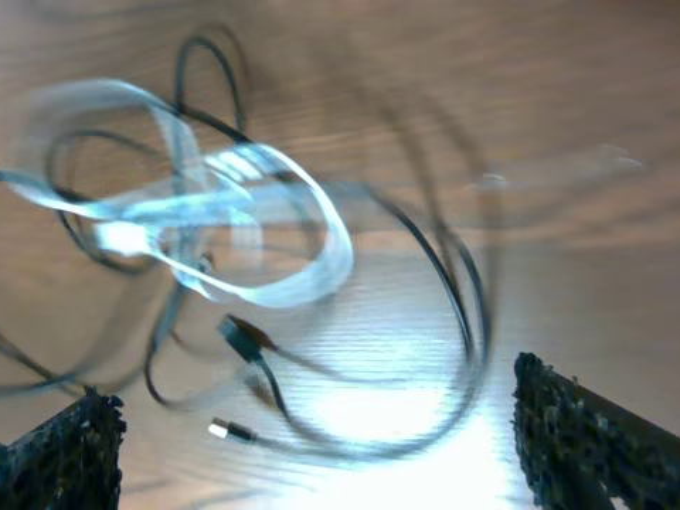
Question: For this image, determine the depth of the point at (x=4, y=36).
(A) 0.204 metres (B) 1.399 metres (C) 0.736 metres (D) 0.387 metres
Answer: D

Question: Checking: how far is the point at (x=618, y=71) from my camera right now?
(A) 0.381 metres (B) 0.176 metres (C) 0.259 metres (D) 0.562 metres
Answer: C

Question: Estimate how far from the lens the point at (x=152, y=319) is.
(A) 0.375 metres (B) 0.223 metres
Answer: A

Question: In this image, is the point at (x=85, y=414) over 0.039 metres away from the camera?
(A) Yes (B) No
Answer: A

